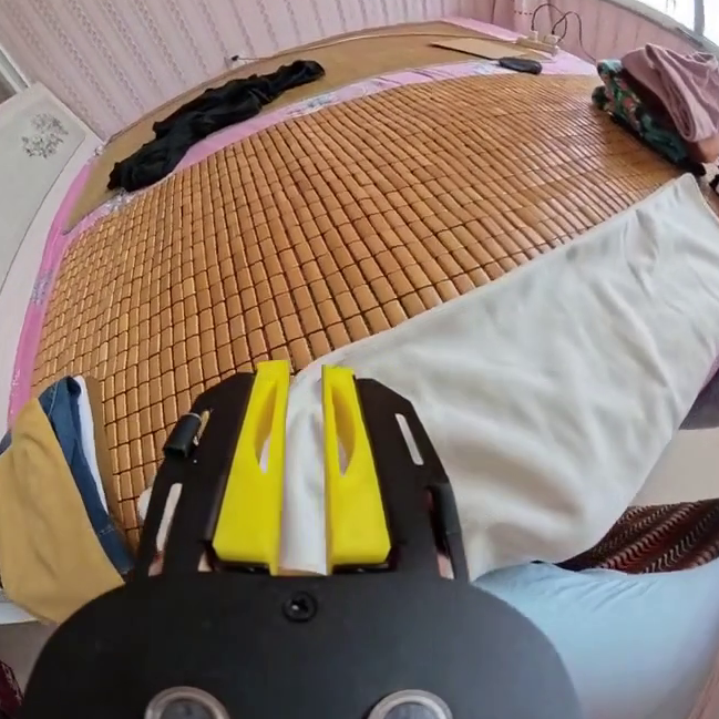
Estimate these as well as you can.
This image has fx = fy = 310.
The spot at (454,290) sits 415 millimetres from the camera.
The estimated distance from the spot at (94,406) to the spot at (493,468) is 581 millimetres.
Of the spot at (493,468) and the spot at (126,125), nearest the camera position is the spot at (493,468).
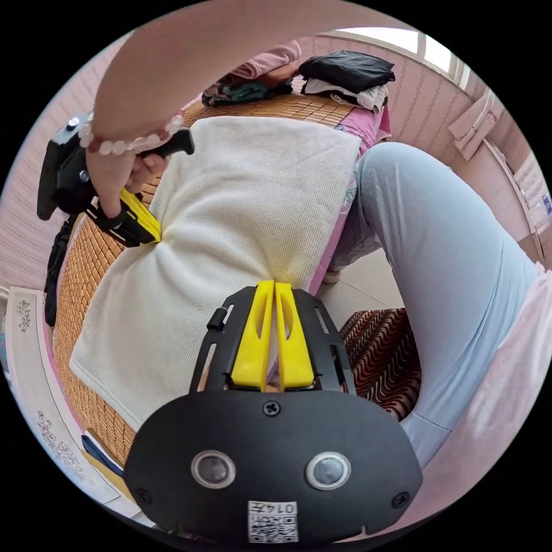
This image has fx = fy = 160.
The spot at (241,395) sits 49 millimetres from the camera.
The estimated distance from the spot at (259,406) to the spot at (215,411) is 16 millimetres.
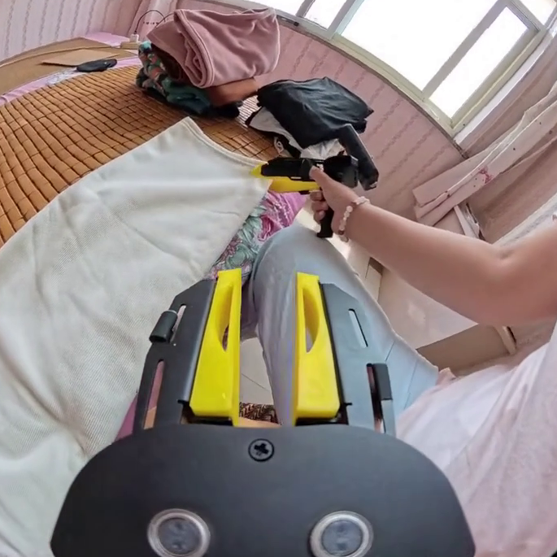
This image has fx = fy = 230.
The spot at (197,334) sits 81 millimetres from the camera.
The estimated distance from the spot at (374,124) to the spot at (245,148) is 1306 millimetres.
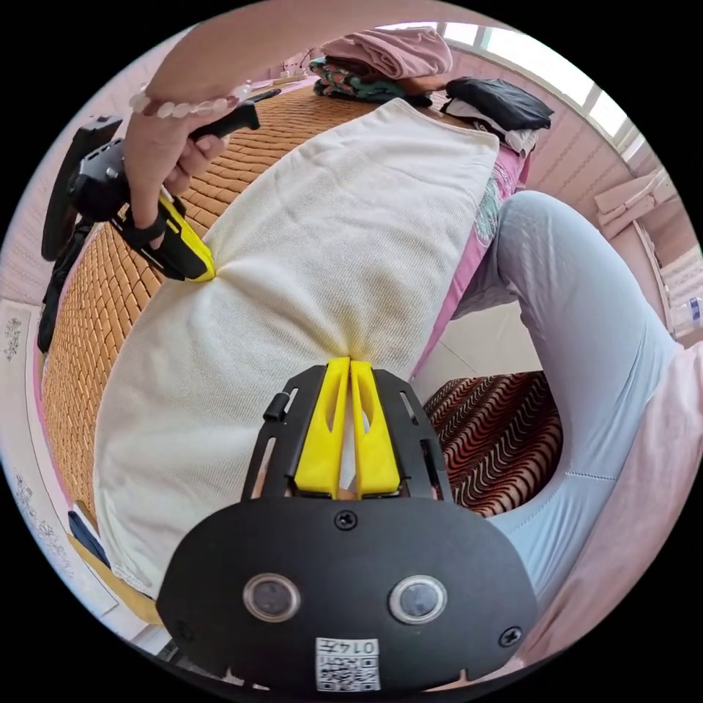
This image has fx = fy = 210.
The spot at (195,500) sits 130 millimetres from the camera.
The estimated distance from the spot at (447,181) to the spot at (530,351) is 1108 millimetres.
